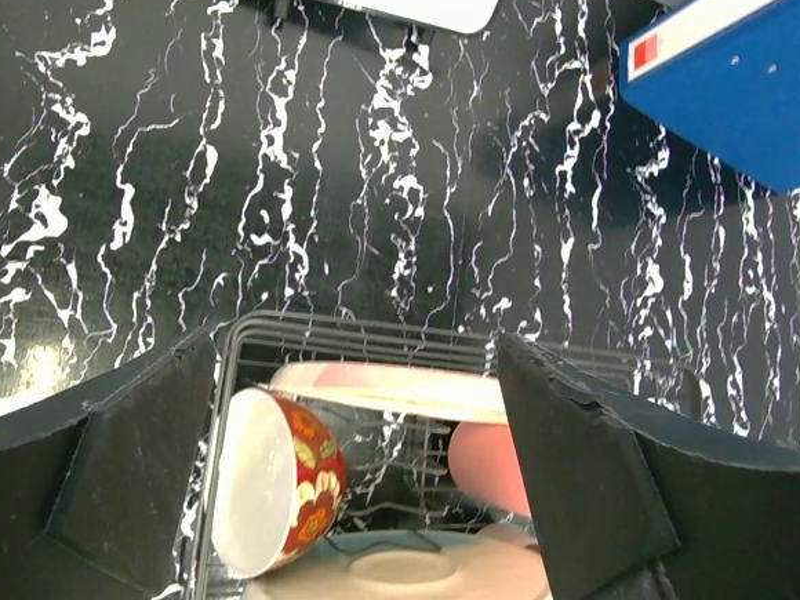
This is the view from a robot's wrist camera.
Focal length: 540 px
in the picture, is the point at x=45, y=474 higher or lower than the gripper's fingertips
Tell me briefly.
The point at x=45, y=474 is lower in the picture.
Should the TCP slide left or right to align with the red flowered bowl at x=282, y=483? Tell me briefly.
Left for the red flowered bowl at x=282, y=483.
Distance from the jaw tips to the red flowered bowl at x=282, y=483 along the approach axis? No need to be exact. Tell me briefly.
Estimated 29mm.
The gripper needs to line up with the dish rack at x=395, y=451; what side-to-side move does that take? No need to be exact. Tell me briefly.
Maybe 28mm to the right.
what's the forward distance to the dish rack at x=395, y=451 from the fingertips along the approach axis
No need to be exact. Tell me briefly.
106mm or so.
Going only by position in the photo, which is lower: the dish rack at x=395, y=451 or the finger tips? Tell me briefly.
The dish rack at x=395, y=451 is lower in the photo.
